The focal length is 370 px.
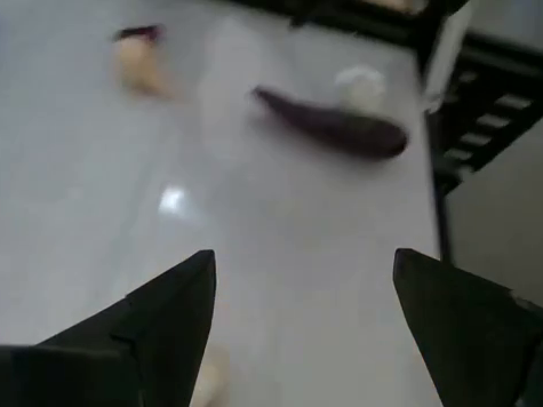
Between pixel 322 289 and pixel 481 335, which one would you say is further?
pixel 322 289

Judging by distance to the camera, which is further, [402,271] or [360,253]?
[360,253]

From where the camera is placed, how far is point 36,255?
27.9 cm

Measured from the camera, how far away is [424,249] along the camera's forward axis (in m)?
0.35

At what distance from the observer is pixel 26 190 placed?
0.30 m

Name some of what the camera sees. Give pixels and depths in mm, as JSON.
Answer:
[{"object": "long eggplant", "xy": [335, 121], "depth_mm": 367}]

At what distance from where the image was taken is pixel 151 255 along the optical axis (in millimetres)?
296

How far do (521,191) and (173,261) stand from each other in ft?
5.11

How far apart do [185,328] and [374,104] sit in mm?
378

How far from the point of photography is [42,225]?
0.29m

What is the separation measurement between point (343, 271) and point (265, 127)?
169 millimetres

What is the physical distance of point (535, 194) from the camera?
1446mm

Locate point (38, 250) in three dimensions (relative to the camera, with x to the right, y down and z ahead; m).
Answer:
(-0.179, 0.037, 0.281)

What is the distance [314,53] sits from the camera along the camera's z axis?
468 millimetres

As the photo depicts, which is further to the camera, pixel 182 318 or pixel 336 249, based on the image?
pixel 336 249

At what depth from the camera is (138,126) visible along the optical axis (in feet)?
1.18

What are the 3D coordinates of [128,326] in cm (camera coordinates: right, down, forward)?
(-2.4, 2.1, 6.2)

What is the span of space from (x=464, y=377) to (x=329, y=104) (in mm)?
380
